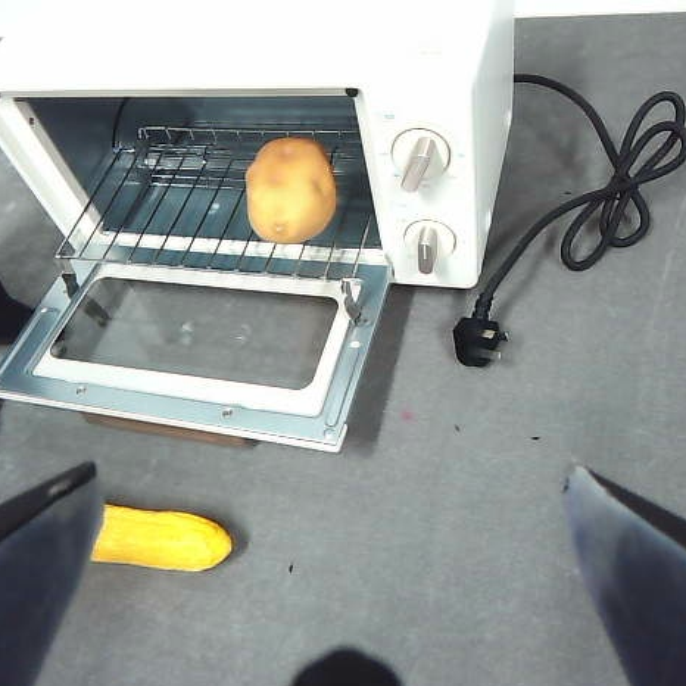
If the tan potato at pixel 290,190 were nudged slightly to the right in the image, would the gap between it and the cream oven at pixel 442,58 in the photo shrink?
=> yes
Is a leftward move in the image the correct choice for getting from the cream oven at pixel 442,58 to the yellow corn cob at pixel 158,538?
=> yes
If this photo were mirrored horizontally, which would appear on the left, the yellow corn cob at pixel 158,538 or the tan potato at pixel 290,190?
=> the tan potato
